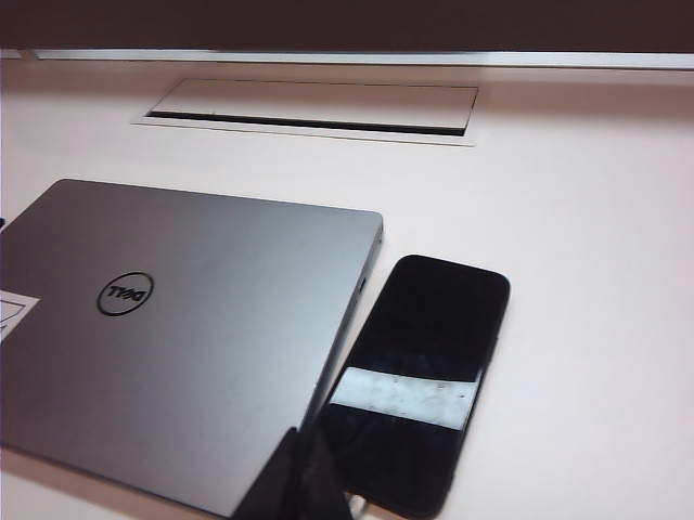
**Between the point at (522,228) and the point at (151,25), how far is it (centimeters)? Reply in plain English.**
About 55.0 cm, straight-line.

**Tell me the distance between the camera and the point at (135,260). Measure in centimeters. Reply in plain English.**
The depth is 37.7 cm.

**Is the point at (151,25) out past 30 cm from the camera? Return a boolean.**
true

